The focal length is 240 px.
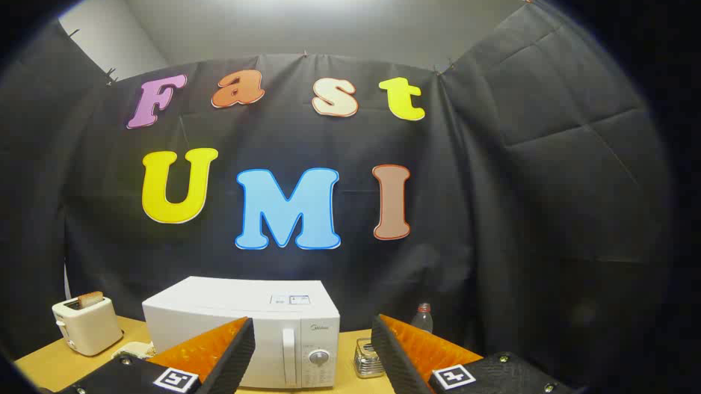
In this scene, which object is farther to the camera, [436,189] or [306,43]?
[306,43]

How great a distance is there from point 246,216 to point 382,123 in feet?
2.045

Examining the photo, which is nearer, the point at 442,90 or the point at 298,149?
the point at 298,149

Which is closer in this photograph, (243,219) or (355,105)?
(243,219)

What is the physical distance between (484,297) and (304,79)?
3.790 feet

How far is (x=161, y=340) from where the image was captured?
0.930ft

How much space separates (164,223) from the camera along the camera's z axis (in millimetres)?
653

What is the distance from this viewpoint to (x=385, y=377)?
0.425m

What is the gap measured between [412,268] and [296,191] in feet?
1.628

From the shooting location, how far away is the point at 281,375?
0.340 meters

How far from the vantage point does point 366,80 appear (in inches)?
36.96

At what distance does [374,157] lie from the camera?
0.863 meters

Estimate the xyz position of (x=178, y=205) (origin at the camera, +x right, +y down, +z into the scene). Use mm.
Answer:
(-575, 16, 683)

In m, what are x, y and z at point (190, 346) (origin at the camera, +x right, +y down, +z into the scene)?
(-0.077, 0.084, 0.079)

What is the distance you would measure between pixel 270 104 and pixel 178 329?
870 mm

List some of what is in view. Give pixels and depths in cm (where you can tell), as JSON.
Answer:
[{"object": "toaster", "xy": [87, 324]}, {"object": "closed microwave", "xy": [266, 351], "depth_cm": 33.8}]

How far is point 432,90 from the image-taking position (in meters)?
0.965

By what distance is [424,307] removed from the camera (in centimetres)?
48.8
